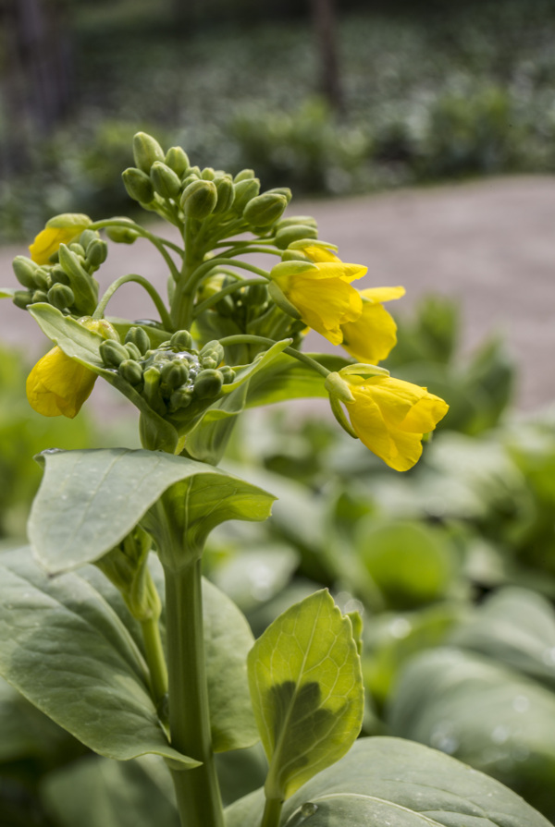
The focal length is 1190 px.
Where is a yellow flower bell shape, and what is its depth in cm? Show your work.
Location: (392, 417)
Opposite edges: (339, 372), (421, 443)
Size in the image = sqrt((421 - 339)^2 + (443 - 372)^2) = 108 px
Real size ≈ 1.4 cm
Depth = focal length * real size / size in the image = 1190 * 1.4 / 108 = 15.4 cm
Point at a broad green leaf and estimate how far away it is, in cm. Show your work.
Location: (125, 498)
Opposite edges: (30, 513), (267, 494)
Size in the image = sqrt((267 - 30)^2 + (513 - 494)^2) = 238 px
Real size ≈ 2.7 cm
Depth = focal length * real size / size in the image = 1190 * 2.7 / 238 = 13.5 cm
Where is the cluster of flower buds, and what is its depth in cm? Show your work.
Location: (199, 188)
Opposite edges: (127, 169), (282, 212)
Size in the image = sqrt((282 - 127)^2 + (212 - 169)^2) = 161 px
Real size ≈ 2.3 cm
Depth = focal length * real size / size in the image = 1190 * 2.3 / 161 = 17.0 cm
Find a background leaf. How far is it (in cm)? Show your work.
Location: (305, 692)
Opposite edges: (290, 794), (316, 592)
Size in the image = sqrt((316 - 290)^2 + (794 - 592)^2) = 204 px
Real size ≈ 2.9 cm
Depth = focal length * real size / size in the image = 1190 * 2.9 / 204 = 16.9 cm
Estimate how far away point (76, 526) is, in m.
0.131
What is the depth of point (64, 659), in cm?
17.5
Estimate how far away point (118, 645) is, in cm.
18.5
